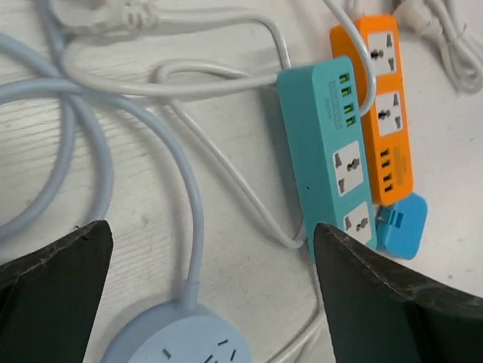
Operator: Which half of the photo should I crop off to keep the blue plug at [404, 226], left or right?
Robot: left
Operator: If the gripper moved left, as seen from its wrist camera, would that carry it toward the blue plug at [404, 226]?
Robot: no
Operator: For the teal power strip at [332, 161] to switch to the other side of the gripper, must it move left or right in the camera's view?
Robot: left
